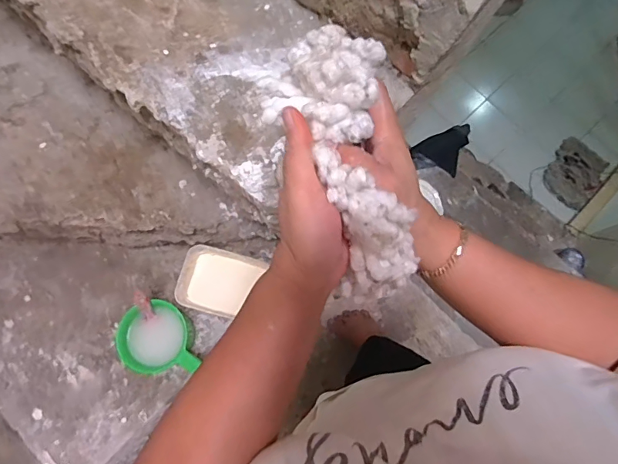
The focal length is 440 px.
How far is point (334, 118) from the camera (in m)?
0.268
